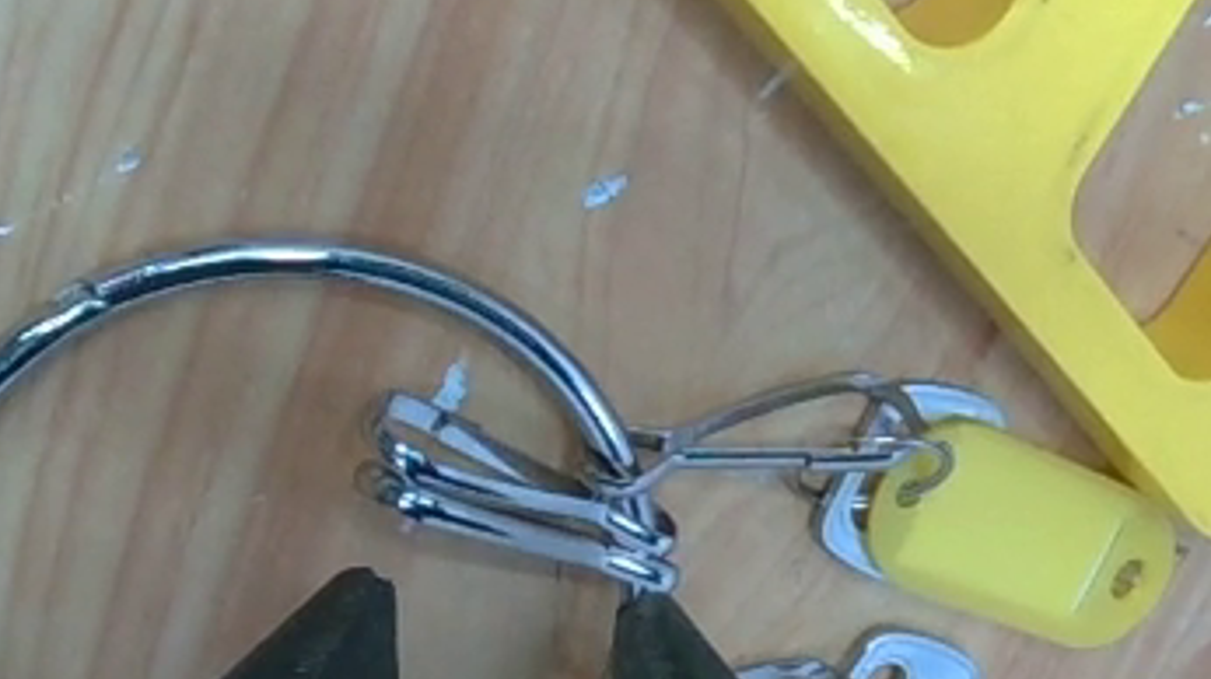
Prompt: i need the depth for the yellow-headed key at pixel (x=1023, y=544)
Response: It's about 18.5 cm away.

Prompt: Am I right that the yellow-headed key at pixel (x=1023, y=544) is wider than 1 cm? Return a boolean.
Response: True

